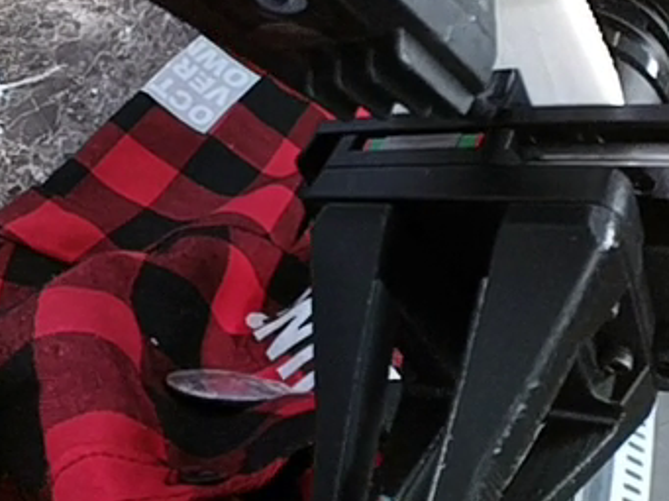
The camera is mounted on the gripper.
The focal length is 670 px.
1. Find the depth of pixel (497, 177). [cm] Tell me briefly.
In this image, the depth of pixel (497, 177) is roughly 12.5cm.
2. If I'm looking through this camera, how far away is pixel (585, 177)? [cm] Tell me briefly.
Pixel (585, 177) has a depth from the camera of 11.5cm.
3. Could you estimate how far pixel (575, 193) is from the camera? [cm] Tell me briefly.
The estimated depth of pixel (575, 193) from the camera is 11.3cm.
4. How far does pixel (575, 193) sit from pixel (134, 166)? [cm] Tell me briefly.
distance from pixel (134, 166) to pixel (575, 193) is roughly 29.3cm
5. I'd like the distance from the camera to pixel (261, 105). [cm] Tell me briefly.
Pixel (261, 105) appears at a camera distance of 42.3cm.
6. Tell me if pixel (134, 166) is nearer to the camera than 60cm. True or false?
true
